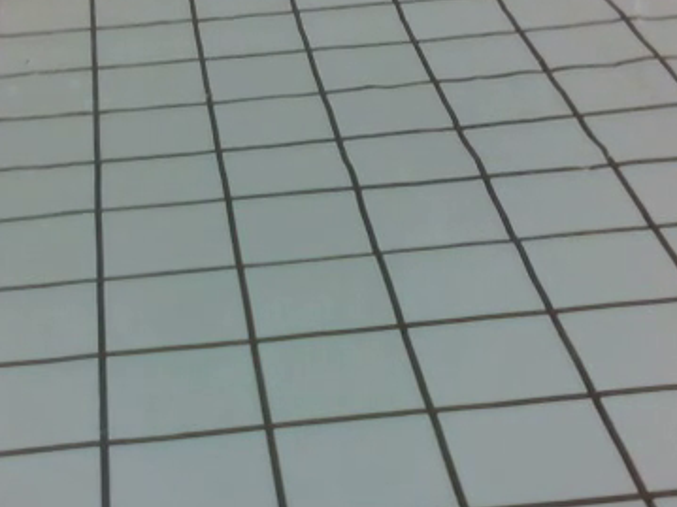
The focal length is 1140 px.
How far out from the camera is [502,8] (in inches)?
22.12

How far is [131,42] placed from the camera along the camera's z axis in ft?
1.723

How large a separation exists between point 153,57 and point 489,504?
0.930 ft

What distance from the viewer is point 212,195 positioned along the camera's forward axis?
0.429 m

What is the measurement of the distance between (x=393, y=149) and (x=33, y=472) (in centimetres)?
20.8

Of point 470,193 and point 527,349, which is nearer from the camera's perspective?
point 527,349

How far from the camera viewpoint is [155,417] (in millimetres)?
333

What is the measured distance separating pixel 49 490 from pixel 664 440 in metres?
0.176

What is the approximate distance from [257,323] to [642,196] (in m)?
0.159

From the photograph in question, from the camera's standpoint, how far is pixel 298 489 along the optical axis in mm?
313

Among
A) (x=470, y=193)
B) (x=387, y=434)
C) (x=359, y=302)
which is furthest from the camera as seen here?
(x=470, y=193)

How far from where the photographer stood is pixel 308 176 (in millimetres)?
443

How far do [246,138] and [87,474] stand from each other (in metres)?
0.188

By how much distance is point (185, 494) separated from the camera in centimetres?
30.9

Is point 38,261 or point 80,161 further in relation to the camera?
point 80,161

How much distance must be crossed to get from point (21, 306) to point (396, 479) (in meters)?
0.140

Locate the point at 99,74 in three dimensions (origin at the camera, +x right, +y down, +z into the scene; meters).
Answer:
(-0.105, -0.079, 0.500)

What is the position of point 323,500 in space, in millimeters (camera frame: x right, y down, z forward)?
(-4, 68, 311)

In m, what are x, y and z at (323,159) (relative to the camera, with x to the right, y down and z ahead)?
(-0.006, -0.037, 0.452)

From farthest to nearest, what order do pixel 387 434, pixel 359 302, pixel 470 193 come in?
pixel 470 193 > pixel 359 302 > pixel 387 434

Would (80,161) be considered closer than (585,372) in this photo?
No

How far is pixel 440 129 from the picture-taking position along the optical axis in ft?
1.554

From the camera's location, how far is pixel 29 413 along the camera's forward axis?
1.084 feet
